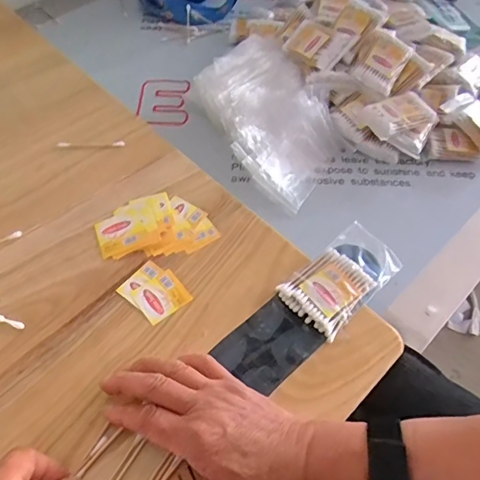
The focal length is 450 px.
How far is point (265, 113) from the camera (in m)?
0.558
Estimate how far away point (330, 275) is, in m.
0.420
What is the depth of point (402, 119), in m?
0.566
